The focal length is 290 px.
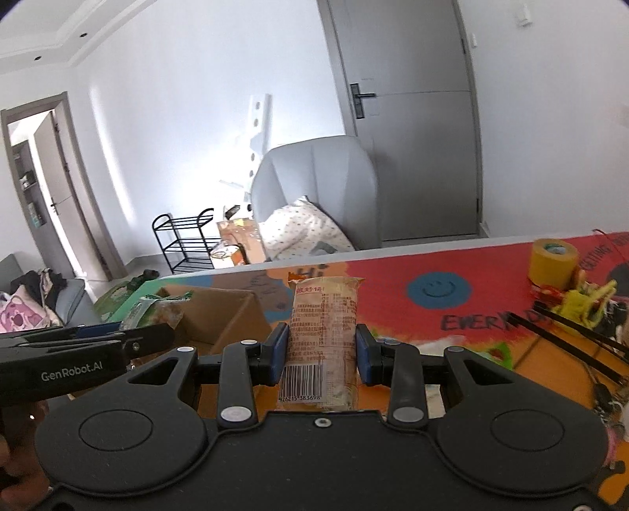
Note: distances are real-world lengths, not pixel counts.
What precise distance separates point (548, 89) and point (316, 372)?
3.821 ft

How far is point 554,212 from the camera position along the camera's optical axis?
0.845m

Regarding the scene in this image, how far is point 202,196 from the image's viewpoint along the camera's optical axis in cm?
213.9

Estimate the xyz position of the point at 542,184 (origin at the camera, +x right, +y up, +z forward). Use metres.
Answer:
(0.884, 0.302, 0.912)

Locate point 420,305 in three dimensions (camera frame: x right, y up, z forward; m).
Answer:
(0.133, -0.062, 0.385)

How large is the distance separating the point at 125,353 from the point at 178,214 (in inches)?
96.77

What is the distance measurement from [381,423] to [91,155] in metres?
3.145

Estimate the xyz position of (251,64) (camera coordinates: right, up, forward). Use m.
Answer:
(-0.470, 1.288, 1.588)

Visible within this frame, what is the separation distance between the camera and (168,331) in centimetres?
17.2

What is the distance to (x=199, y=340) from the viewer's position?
0.383m

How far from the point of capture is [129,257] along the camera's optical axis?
2.584 metres

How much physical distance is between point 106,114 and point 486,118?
2994mm

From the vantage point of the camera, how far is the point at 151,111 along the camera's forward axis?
6.005 feet

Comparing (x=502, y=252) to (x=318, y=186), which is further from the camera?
(x=318, y=186)

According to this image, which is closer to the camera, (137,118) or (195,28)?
(195,28)

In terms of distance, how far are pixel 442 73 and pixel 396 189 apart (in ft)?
2.792

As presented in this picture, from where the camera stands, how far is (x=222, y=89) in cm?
169.6

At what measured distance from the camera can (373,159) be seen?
1805 millimetres

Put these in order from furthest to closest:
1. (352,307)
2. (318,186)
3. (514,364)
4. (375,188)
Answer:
(318,186)
(375,188)
(514,364)
(352,307)

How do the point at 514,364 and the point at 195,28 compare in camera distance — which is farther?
the point at 195,28

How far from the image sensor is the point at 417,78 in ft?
4.874

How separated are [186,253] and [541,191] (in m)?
2.606

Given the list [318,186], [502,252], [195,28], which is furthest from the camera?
[195,28]
